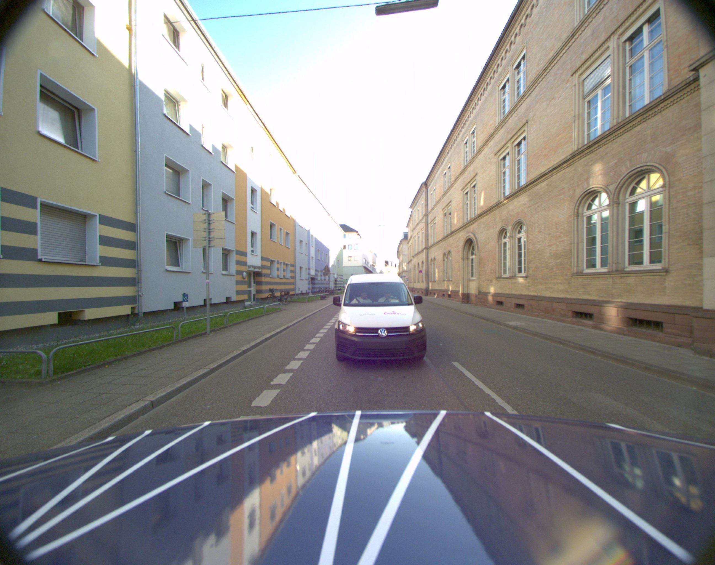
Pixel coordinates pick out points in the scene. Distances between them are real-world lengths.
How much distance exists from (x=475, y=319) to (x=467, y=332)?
11.9 ft

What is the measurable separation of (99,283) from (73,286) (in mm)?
626

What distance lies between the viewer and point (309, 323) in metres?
10.8

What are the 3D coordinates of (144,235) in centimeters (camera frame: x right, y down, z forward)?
(-694, -160, 812)

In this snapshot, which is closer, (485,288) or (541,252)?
(541,252)

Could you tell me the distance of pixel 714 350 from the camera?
4.82 metres

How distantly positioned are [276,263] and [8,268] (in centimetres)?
1451

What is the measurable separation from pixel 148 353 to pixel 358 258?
203 feet

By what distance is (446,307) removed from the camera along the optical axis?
17363 mm

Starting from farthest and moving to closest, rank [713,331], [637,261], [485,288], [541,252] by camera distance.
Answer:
1. [485,288]
2. [541,252]
3. [637,261]
4. [713,331]

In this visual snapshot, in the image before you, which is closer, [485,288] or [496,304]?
[496,304]

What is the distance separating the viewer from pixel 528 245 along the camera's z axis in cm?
1126

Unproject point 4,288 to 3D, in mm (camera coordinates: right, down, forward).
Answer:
(-6941, 66, 4913)

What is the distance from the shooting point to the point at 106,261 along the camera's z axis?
6904 mm

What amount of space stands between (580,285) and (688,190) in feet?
11.8

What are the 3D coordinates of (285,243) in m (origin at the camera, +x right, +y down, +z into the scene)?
(-6.26, -3.52, 21.29)

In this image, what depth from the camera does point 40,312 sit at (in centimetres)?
547

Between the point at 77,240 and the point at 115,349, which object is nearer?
the point at 115,349

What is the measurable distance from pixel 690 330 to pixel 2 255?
14192 mm

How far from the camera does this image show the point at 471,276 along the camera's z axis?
1911 cm

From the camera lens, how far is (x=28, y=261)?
526cm

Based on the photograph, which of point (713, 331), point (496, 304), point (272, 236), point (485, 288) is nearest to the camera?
point (713, 331)

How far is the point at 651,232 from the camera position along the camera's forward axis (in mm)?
6545
